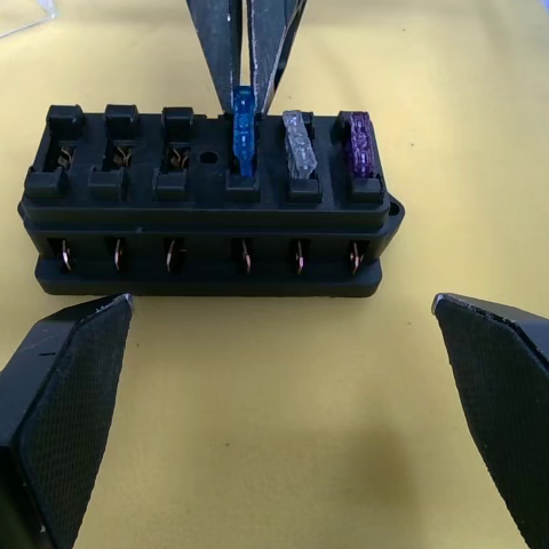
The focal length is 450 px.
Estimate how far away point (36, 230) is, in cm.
10.9
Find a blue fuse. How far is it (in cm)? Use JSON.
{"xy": [245, 105], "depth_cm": 10.4}
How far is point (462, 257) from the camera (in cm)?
13.1
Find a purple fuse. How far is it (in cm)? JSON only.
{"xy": [359, 149], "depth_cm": 10.9}
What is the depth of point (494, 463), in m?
0.078
